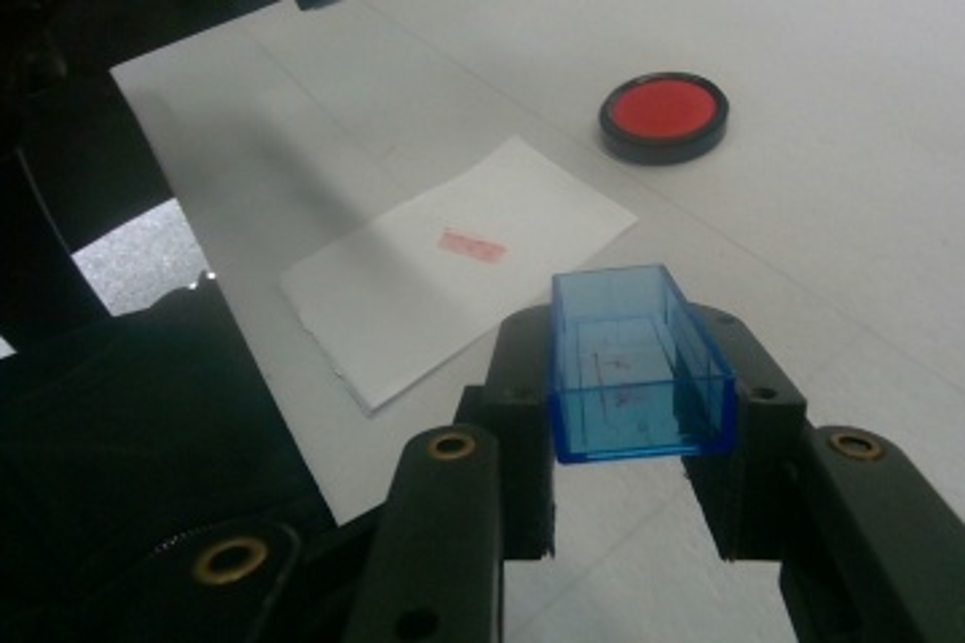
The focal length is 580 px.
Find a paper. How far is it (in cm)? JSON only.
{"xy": [408, 288], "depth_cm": 27.5}
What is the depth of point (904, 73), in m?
0.321
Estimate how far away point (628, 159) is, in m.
0.308
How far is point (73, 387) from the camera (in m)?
0.280
